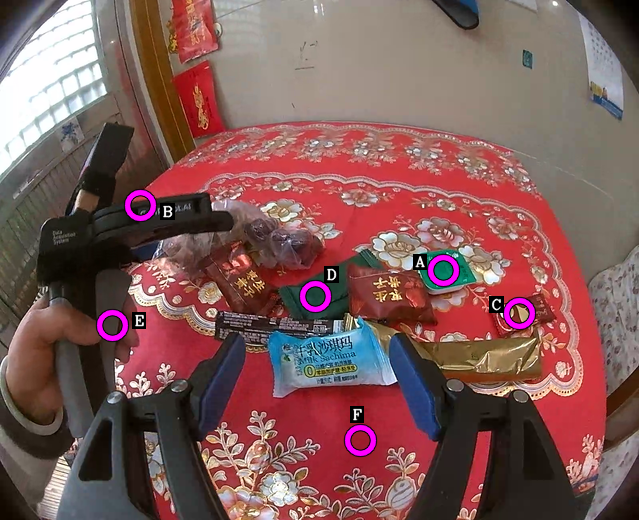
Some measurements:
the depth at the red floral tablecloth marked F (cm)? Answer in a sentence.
It's 13.7 centimetres away.

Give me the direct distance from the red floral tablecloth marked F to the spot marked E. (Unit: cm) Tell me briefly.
Approximately 18.1 centimetres.

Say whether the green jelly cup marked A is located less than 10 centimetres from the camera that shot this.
No

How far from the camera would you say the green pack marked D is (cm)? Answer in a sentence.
That's 20.6 centimetres.

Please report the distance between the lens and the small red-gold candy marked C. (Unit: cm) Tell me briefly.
Approximately 16.2 centimetres.

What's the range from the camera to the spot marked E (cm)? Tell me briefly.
Maybe 11.5 centimetres.

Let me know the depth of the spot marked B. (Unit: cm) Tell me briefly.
Estimated at 11.5 centimetres.

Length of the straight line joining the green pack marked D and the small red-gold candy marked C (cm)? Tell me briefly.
Somewhere around 19.0 centimetres.

